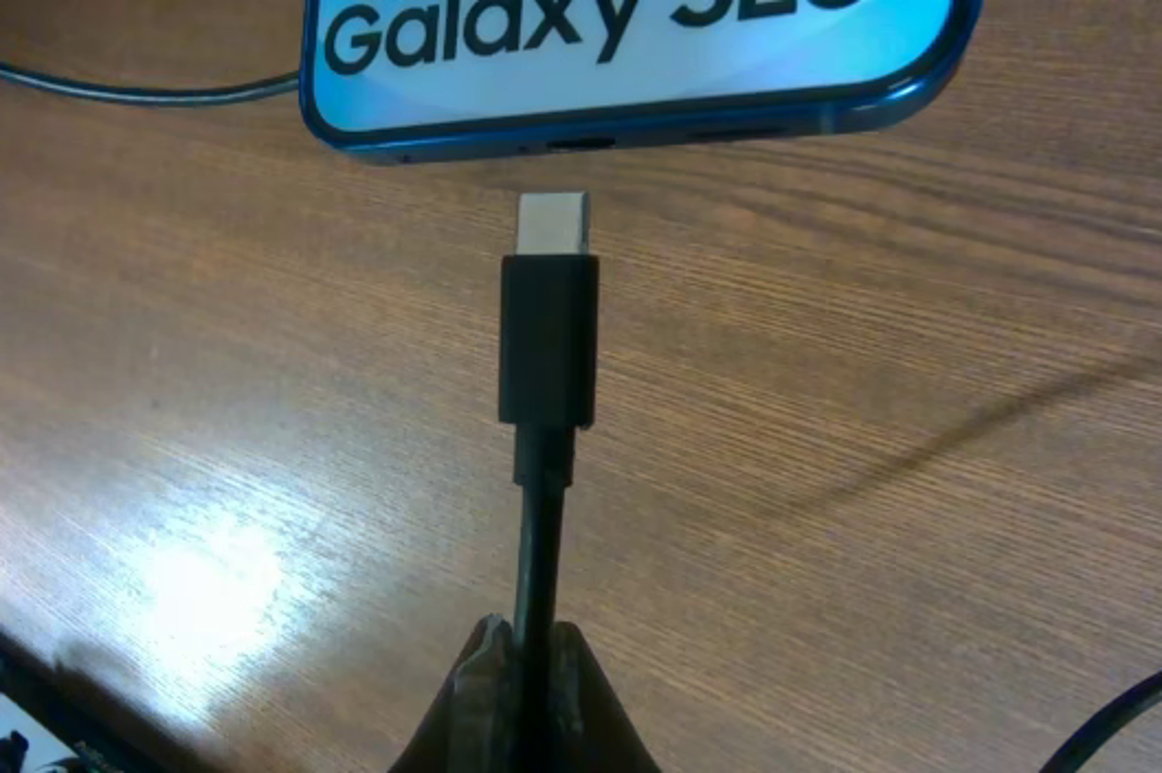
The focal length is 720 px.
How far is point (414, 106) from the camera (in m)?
0.09
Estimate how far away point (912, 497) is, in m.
0.24
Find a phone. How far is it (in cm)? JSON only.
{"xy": [440, 77], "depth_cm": 8.4}
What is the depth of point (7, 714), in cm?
37.2
